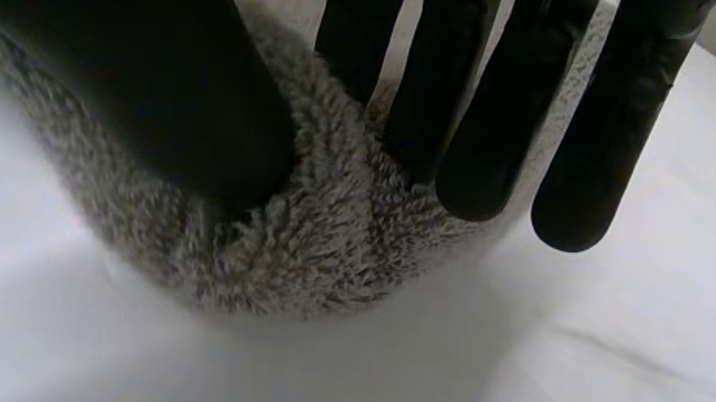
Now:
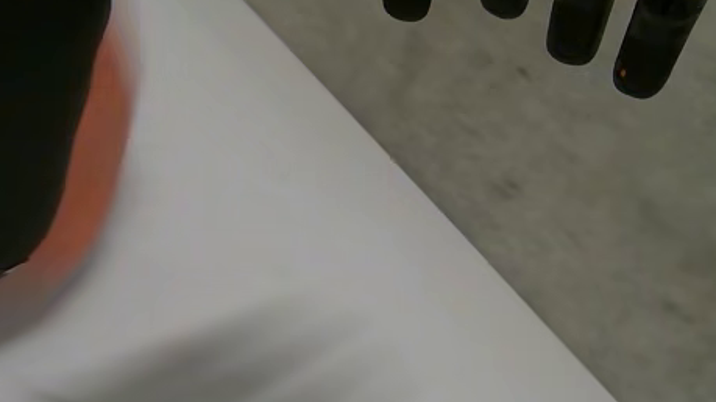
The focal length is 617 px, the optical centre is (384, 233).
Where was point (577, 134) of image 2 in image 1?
out of view
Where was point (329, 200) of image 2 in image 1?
[681, 96]
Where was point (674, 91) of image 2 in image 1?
out of view
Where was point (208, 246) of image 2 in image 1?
hidden
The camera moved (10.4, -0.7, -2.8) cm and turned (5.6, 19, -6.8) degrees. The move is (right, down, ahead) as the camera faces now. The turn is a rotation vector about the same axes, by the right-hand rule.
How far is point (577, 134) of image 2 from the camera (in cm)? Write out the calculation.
Match in image 1: out of view, so can't triangulate
Depth ~ 62.3 cm
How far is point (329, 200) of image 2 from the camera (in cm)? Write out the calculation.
Match in image 1: (681, 96)
Lens distortion: small
Without the rotation = (681, 96) rotated by (-5.6, -19, 6.8) degrees = (463, 189)
Disparity in x = 463 - 329 = 134 px
Pixels from centre = 463 - 384 = 79 px
Depth = (focal length * move right - pixels from centre * move ahead) / disparity = (617 * 10.4 - 79 * (-2.8)) / 134 = (6416.8 - (-221.2)) / 134 = 6638 / 134 = 49.5 cm
